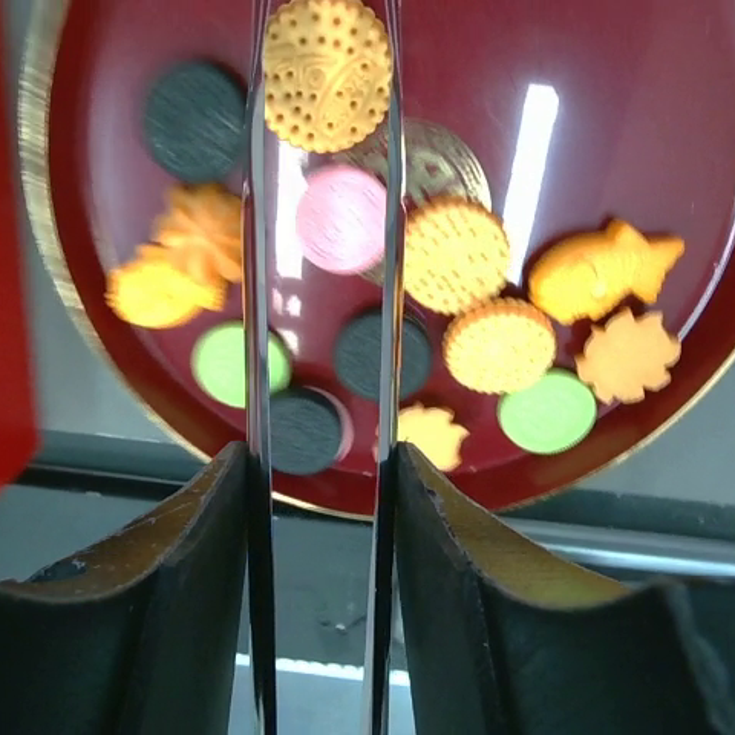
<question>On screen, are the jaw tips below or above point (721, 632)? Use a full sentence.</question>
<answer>The jaw tips appear above point (721, 632) in the image.</answer>
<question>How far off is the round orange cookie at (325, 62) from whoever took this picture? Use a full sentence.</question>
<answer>The distance between the lens and the round orange cookie at (325, 62) is 7 inches.</answer>
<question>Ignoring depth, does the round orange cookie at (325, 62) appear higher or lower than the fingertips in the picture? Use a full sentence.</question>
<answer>In the picture, the round orange cookie at (325, 62) appears higher than the fingertips.</answer>
